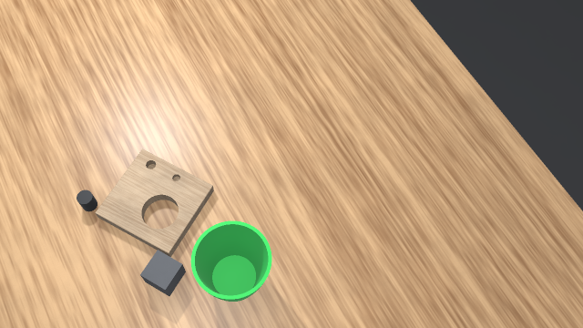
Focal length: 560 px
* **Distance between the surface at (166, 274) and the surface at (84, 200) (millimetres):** 138 millimetres
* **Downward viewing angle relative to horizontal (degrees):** 64 deg
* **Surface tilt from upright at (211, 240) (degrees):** 9 deg
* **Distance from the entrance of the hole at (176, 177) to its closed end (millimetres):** 7 millimetres
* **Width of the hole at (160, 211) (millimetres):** 44 millimetres
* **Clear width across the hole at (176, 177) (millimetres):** 10 millimetres
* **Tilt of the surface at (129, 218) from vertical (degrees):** 90 deg
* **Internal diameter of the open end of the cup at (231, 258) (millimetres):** 76 millimetres
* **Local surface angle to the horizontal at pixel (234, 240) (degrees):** 80 deg
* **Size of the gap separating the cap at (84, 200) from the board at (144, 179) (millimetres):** 10 millimetres
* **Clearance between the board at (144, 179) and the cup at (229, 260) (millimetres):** 47 millimetres
